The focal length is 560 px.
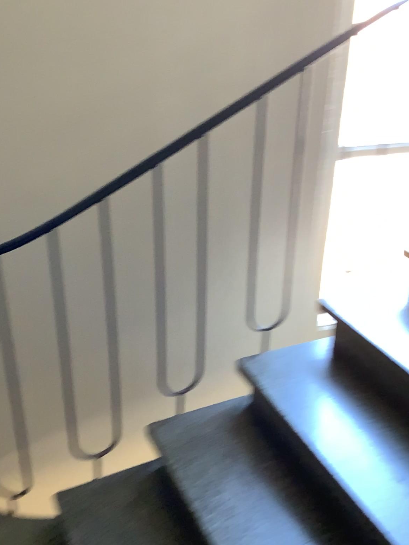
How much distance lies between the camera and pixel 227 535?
4.84ft

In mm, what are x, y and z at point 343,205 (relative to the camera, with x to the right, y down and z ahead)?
(494, -237, 1982)

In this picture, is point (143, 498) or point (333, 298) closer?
point (143, 498)

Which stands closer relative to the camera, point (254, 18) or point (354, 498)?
point (354, 498)

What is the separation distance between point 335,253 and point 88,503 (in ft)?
3.90

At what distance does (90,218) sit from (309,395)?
2.97 feet

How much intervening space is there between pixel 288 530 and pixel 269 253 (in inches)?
40.1

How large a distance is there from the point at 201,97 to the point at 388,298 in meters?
0.94

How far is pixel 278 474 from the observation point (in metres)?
1.66

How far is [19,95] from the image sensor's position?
5.36 feet

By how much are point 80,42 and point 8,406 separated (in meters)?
1.30

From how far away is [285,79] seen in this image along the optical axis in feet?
5.45

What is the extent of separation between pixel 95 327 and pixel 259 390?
2.15 feet

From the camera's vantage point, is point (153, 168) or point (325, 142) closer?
point (153, 168)

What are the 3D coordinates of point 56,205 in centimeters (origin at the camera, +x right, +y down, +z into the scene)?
(-48, -22, 181)

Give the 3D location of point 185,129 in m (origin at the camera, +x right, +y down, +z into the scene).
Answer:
(-0.06, -0.47, 1.83)

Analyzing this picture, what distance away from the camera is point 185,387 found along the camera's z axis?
2.33 metres

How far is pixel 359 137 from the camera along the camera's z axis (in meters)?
2.35

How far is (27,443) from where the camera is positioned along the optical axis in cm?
218

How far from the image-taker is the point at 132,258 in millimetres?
1996

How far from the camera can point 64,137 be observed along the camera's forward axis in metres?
1.73

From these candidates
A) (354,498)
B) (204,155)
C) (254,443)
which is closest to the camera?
(354,498)

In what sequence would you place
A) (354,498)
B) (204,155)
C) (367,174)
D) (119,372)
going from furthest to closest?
(119,372) → (367,174) → (204,155) → (354,498)
